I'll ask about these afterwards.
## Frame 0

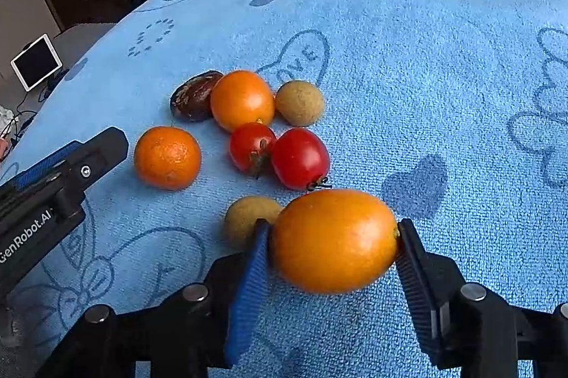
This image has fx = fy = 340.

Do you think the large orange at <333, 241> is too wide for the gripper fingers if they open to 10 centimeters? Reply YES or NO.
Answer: NO
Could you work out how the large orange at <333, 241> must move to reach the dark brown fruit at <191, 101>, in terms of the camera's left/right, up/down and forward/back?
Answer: 8.8 centimeters to the left, 5.6 centimeters up, 9.9 centimeters forward
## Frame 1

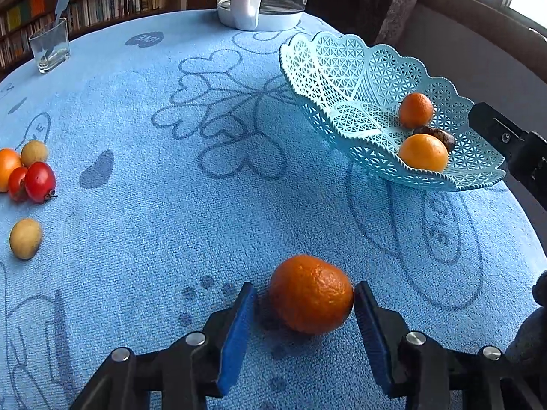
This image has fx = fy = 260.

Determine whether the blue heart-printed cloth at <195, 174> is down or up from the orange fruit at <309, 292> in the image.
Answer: up
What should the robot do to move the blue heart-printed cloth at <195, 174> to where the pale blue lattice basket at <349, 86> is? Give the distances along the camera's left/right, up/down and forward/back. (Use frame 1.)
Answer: 12.0 centimeters to the right, 11.4 centimeters up, 9.3 centimeters forward
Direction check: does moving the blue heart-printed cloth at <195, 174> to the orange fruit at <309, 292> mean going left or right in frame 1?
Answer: right
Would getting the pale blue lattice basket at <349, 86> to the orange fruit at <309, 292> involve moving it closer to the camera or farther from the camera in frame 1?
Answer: closer
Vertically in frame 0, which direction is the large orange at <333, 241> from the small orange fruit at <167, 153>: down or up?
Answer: down
